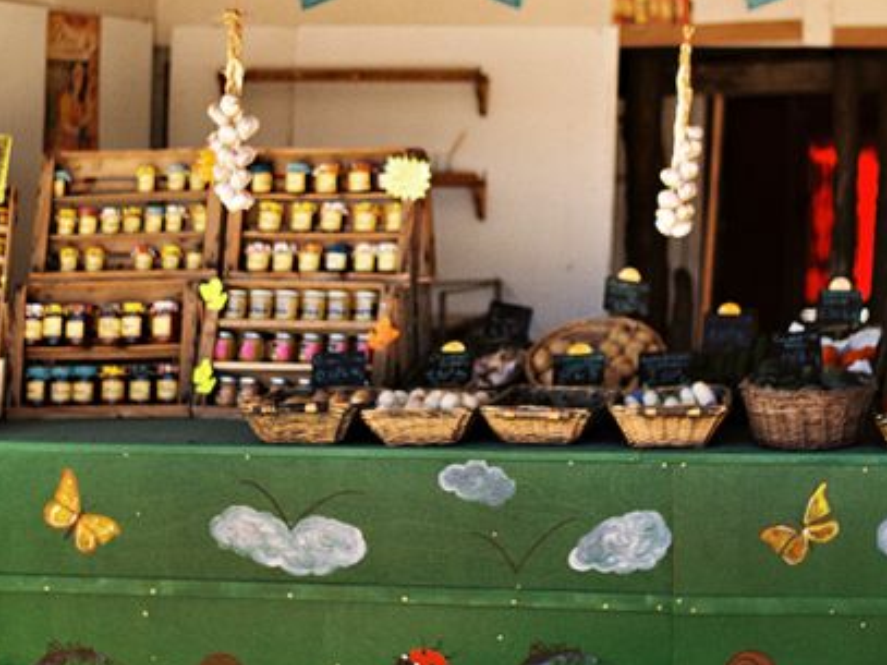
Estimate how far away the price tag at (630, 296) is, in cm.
801.6
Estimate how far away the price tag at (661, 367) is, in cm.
752.7
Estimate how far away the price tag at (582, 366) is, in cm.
776.6
